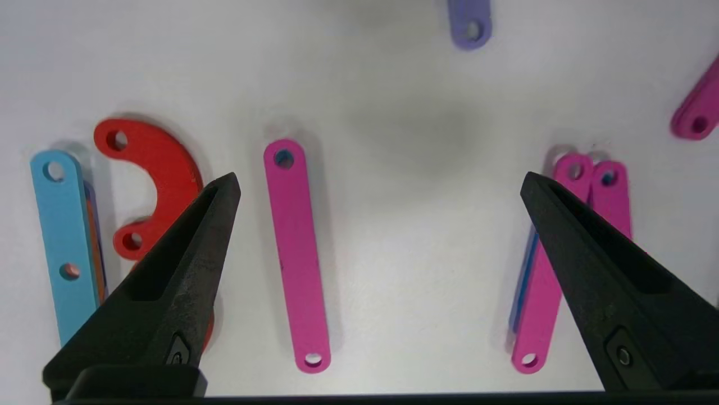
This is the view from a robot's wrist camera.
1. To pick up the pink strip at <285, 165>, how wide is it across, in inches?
I'd estimate 0.8 in.
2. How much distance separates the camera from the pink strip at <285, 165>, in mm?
About 179 mm.
